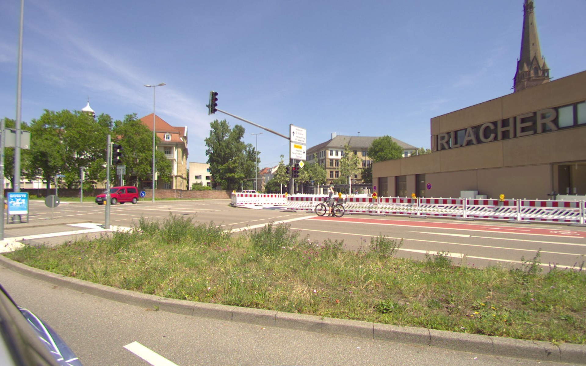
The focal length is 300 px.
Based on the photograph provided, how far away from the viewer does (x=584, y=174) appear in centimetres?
1833

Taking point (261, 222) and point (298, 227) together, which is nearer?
point (298, 227)

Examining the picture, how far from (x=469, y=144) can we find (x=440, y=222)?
1240 centimetres

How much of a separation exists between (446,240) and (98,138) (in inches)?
2894

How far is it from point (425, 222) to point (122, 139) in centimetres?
7866

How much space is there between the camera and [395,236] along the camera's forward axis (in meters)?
9.75

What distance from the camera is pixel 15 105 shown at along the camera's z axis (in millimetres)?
12530

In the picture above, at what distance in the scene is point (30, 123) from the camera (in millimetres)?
62122

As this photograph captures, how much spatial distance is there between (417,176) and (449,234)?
19.4 metres

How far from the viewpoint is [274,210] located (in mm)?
23874

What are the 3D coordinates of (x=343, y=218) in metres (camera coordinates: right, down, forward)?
(2.86, 1.85, 15.88)

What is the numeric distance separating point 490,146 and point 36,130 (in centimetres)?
7679

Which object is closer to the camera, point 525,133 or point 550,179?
point 550,179

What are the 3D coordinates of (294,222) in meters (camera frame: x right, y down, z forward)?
(0.30, 1.79, 13.76)

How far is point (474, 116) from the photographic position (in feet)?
73.5

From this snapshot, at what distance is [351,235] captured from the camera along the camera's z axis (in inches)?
398

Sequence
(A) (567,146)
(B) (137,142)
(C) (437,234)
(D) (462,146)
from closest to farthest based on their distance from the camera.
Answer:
(C) (437,234) → (A) (567,146) → (D) (462,146) → (B) (137,142)

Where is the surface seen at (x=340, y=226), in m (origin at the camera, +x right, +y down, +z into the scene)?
(2.15, 1.77, 12.56)

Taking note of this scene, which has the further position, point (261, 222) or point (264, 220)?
point (264, 220)

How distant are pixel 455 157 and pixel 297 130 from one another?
12684mm

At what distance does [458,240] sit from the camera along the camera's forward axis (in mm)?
8976

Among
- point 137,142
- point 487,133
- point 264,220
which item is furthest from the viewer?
point 137,142

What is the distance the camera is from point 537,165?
719 inches
